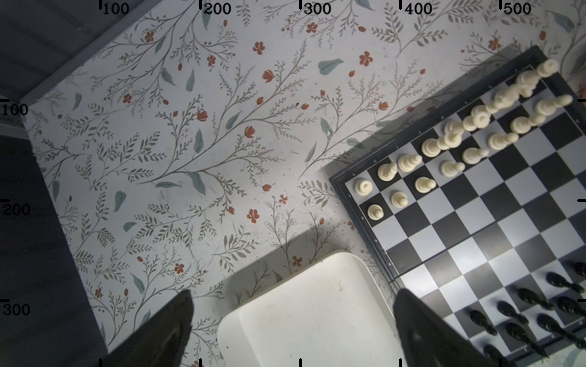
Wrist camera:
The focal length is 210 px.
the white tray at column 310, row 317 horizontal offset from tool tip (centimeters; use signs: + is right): +2.3
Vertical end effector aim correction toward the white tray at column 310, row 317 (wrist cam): down
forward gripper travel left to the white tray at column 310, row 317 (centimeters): 9.7
